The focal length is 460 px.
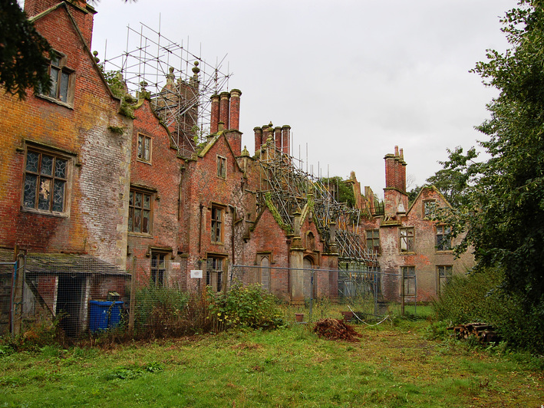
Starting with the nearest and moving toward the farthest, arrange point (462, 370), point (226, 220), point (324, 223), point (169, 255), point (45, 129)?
point (462, 370) → point (45, 129) → point (169, 255) → point (226, 220) → point (324, 223)

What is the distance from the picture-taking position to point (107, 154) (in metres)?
14.9

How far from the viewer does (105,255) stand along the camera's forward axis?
14.4 m

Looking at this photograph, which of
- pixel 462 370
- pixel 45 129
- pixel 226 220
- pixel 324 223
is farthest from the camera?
pixel 324 223

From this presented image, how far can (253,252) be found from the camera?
25.5m

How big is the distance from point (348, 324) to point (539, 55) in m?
9.75

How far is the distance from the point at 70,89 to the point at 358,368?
11647 mm

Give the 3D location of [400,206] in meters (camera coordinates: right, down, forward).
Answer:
(8.87, 0.19, 31.51)

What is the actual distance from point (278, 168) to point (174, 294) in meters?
17.6

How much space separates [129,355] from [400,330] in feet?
35.1

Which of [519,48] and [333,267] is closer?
[519,48]

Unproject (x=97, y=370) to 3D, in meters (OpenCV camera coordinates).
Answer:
(-3.15, 3.02, 8.24)

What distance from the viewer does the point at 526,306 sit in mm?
10792

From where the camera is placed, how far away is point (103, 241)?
14419mm

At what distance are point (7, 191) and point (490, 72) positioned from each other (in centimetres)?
1261

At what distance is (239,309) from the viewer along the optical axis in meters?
13.8

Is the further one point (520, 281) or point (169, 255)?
point (169, 255)

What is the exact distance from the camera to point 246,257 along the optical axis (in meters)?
25.1

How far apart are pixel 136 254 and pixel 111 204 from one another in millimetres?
4167

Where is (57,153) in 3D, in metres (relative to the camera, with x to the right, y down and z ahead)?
(-6.34, -1.48, 13.45)

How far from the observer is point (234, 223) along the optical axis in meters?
24.3

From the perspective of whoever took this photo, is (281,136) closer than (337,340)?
No

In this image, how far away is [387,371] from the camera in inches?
357
